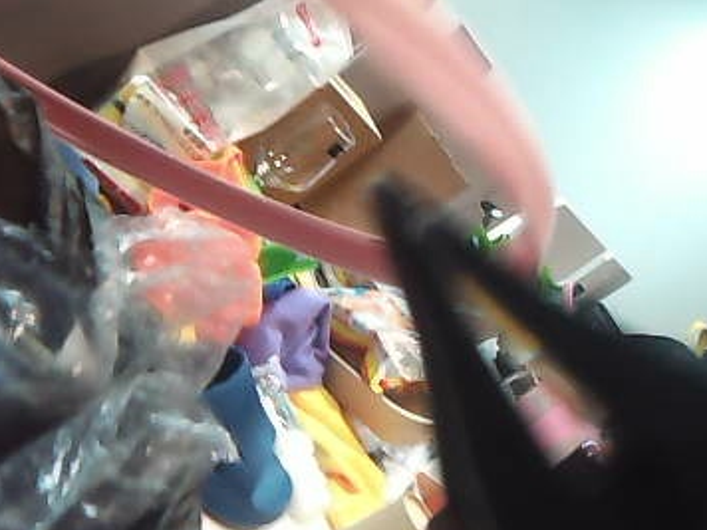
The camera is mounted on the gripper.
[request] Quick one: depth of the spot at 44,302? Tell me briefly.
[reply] Around 8.8 inches.
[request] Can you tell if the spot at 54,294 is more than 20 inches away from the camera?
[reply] No.
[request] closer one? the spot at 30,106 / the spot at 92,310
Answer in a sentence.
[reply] The spot at 92,310 is closer to the camera.
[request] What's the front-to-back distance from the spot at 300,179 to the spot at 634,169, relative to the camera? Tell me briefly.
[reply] About 144.0 inches.
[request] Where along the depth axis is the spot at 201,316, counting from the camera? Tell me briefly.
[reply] 10.0 inches.
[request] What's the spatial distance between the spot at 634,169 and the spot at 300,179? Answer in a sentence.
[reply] The distance is about 157.6 inches.
